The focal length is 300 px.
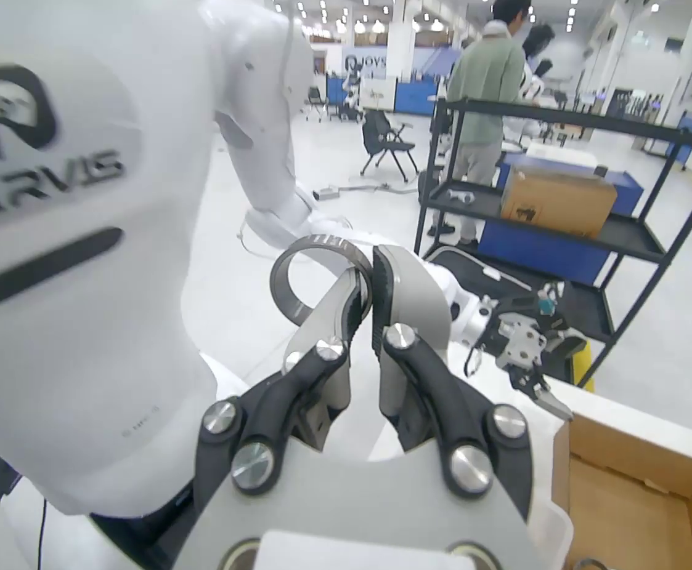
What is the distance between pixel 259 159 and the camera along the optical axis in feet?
1.27

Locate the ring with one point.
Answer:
[299, 276]

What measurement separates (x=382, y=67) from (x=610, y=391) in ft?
19.68

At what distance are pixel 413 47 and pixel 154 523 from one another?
272.91 inches

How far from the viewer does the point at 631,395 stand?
133.6cm

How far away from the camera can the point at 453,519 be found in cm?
5.3

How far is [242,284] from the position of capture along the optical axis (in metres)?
1.89

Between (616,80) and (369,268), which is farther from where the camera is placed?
(616,80)

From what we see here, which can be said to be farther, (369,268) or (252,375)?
(252,375)

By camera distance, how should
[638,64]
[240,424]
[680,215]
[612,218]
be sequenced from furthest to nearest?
[638,64] → [680,215] → [612,218] → [240,424]

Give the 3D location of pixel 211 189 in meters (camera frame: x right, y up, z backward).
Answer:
(-1.324, 0.954, -2.898)

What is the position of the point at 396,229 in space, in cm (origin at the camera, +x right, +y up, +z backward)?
(47.0, 48.8, -256.4)

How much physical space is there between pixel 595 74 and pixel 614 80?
47.9 centimetres

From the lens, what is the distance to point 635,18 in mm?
3837

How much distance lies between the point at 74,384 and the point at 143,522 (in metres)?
0.74

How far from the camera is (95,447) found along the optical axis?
0.924 ft

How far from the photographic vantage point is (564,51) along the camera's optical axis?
4.85m

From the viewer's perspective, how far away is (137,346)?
10.77 inches
